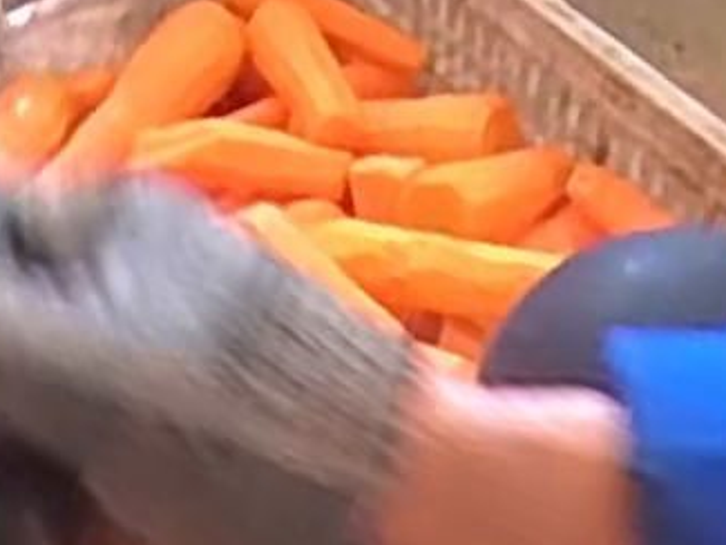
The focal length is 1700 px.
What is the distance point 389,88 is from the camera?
103.0cm

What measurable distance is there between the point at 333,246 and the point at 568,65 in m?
0.175

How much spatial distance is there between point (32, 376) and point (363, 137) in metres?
0.623

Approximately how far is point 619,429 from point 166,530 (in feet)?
0.300

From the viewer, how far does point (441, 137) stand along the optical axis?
94.3 cm

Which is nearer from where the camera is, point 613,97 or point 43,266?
point 43,266

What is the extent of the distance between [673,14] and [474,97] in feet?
1.410

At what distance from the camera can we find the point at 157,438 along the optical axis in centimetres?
32.3

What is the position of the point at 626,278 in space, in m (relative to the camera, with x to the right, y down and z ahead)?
(0.072, 0.001, 0.473)

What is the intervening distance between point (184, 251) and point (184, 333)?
0.022m

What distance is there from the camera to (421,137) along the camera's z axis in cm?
94.0

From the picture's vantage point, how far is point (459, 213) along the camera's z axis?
0.853 meters

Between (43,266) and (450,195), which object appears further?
(450,195)

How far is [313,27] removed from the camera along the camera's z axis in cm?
100.5

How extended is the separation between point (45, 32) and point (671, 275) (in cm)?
64.1

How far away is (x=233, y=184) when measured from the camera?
0.934 meters

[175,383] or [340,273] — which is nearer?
[175,383]

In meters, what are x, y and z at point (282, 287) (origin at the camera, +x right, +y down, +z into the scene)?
(-0.016, 0.003, 0.339)

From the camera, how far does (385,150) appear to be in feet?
3.071

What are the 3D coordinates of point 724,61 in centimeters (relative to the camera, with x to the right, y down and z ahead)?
(26.4, -15.4, 125.4)

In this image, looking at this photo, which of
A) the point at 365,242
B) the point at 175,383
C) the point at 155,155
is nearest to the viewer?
the point at 175,383

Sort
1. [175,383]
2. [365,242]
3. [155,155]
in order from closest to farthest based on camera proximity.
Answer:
1. [175,383]
2. [365,242]
3. [155,155]

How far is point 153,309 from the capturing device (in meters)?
0.330
